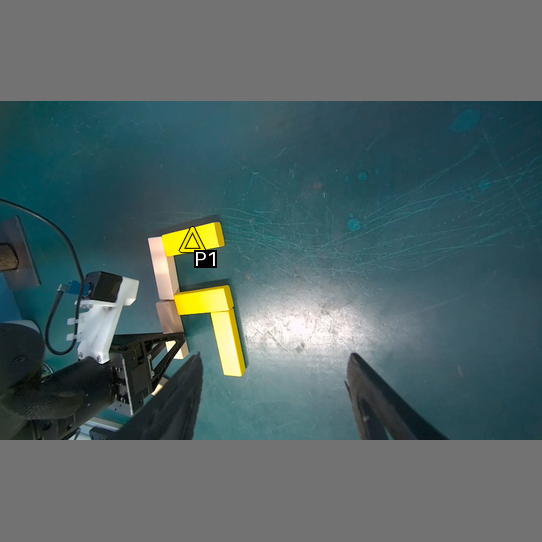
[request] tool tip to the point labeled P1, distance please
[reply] 203 mm
